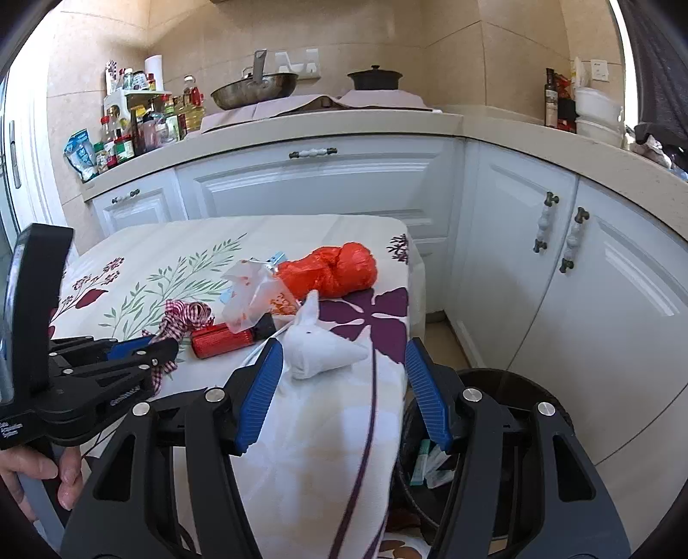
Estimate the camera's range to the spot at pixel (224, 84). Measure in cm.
about 85.9cm
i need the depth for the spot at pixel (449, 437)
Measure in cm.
about 6.3cm
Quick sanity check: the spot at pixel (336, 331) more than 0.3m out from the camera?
no
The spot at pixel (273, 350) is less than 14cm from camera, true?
yes
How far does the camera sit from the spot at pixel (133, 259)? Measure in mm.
about 363mm
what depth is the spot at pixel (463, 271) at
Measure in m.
about 0.763m
